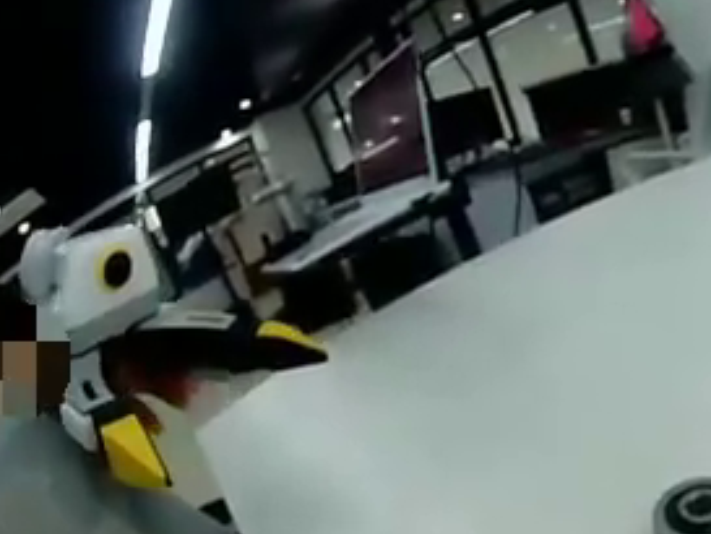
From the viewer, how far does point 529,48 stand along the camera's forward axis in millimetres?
3496

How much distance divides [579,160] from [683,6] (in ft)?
2.718

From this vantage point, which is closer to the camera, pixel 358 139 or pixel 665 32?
pixel 358 139

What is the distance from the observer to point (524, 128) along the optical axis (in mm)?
3758

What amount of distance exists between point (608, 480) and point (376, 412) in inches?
8.92

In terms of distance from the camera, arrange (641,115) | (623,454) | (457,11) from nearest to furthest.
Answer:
(623,454)
(641,115)
(457,11)

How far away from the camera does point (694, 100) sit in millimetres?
1892

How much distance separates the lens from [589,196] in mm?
2120

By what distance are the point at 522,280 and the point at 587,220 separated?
0.743 ft

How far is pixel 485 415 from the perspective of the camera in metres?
0.350

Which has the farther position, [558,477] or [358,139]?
[358,139]

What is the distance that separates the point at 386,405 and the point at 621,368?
0.193 meters

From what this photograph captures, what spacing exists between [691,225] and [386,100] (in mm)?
537

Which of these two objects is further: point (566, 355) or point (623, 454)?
point (566, 355)

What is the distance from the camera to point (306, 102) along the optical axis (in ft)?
17.701

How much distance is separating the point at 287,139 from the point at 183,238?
2212mm

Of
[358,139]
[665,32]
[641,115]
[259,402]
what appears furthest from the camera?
[641,115]

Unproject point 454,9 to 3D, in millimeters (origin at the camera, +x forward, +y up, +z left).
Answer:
(3879, 1997, -558)

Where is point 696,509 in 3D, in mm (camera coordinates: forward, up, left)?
(167, -91, -130)

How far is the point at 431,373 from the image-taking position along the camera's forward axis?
45.6cm

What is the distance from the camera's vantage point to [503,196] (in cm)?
207.4

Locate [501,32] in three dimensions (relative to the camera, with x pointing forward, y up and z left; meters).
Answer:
(3.638, 1.721, -0.865)

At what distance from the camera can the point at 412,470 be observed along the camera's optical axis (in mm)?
328
